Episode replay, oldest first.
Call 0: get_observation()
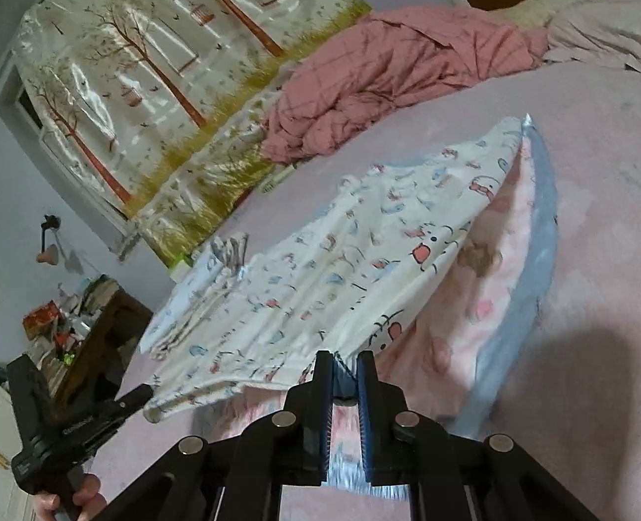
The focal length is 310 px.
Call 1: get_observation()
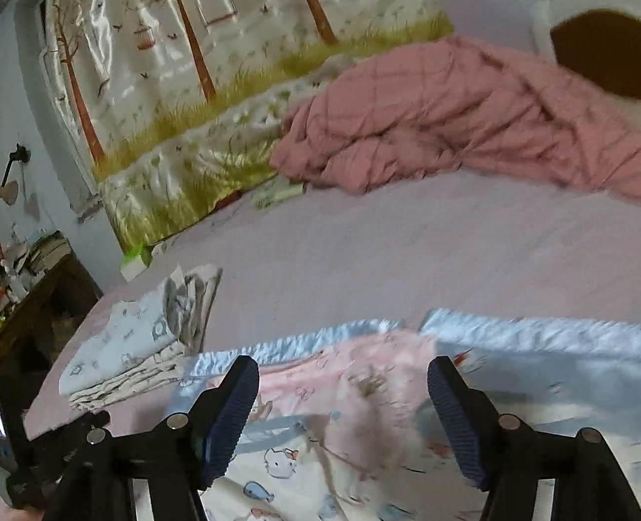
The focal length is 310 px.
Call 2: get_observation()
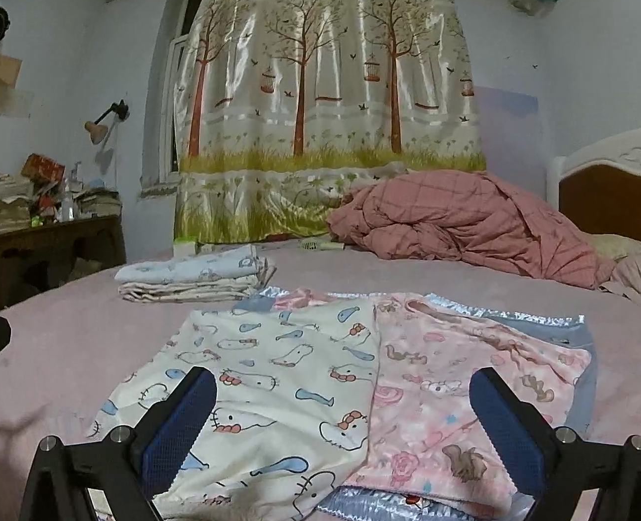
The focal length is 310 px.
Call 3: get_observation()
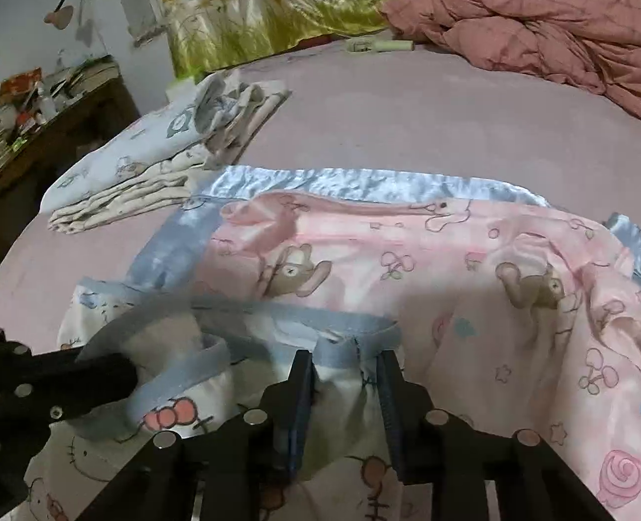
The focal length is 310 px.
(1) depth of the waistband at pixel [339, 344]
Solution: About 4.5 inches from the camera.
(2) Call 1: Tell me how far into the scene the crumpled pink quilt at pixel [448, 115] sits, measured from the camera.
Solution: 22.1 inches, roughly.
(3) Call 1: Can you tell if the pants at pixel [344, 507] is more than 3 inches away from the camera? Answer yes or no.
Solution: Yes.
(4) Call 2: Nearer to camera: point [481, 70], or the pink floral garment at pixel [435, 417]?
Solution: The closer one is the pink floral garment at pixel [435, 417].
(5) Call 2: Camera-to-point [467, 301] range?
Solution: Somewhere near 19.9 inches.
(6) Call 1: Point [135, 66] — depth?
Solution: Roughly 30.0 inches.
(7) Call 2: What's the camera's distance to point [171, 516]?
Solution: Estimated at 4.4 inches.
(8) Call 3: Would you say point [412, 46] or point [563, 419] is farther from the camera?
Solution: The farther one is point [412, 46].
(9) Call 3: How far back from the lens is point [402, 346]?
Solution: About 4.8 inches from the camera.
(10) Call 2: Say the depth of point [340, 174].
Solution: 50.6 inches from the camera.
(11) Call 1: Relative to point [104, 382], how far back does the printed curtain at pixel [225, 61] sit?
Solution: Something like 17.5 inches.
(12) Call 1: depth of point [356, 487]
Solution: 6.8 inches or so.
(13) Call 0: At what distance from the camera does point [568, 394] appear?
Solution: 4.3 inches.
